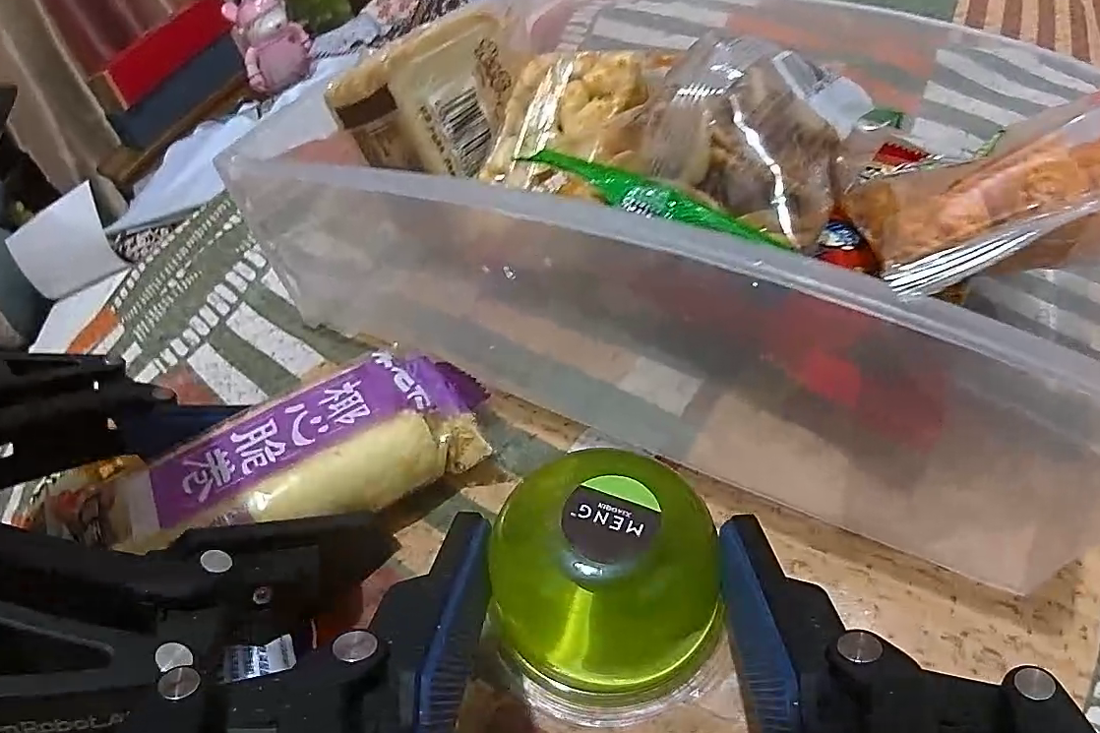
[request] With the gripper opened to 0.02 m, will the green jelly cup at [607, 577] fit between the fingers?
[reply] no
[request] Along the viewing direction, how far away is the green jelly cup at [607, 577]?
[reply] 9.2 cm from the camera.
